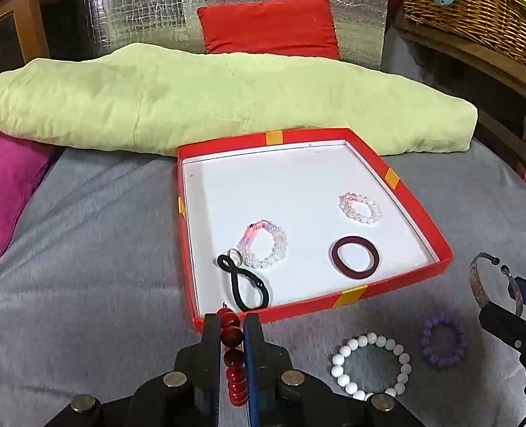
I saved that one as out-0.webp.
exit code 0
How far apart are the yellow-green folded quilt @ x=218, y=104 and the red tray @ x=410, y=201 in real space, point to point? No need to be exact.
28 cm
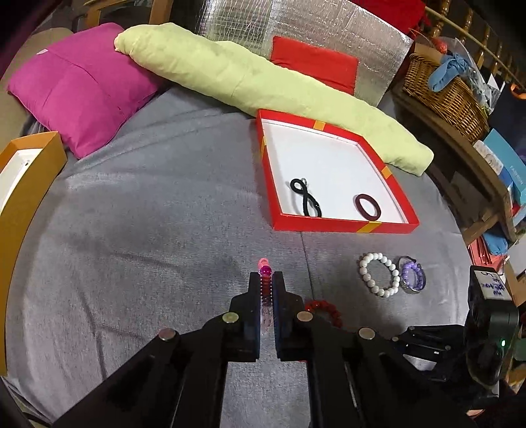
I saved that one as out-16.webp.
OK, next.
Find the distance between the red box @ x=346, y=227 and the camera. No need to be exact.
24 cm
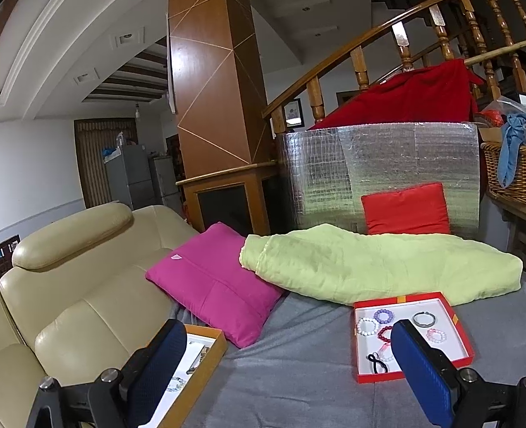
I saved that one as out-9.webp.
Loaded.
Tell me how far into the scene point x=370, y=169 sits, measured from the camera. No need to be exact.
113 cm
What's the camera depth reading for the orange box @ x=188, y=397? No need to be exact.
42 cm
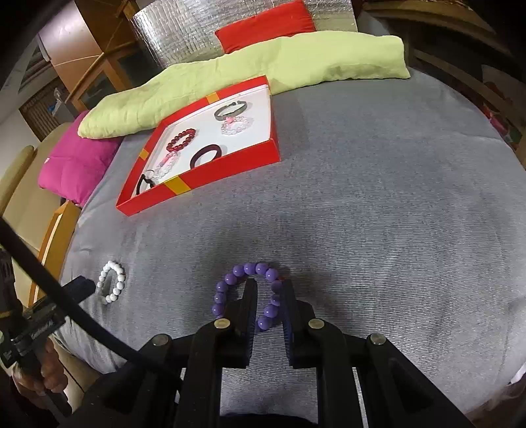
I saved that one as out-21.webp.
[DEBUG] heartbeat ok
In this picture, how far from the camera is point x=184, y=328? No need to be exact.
15 cm
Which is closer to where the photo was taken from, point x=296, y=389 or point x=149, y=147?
point x=296, y=389
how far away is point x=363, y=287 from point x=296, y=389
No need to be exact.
8 cm
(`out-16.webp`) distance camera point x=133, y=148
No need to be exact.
23 cm
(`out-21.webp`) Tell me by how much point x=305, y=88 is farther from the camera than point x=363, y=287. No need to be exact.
19 cm
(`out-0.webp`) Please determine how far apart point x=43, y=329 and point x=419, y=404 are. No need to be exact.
35 cm
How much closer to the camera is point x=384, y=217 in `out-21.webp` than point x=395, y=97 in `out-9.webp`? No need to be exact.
84 cm
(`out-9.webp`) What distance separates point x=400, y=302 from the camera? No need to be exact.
60 cm
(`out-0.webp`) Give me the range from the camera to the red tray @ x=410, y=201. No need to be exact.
33 cm
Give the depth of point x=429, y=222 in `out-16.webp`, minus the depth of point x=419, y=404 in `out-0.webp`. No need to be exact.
18 cm
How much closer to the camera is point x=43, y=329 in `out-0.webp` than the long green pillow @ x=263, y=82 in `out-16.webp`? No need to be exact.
10 cm
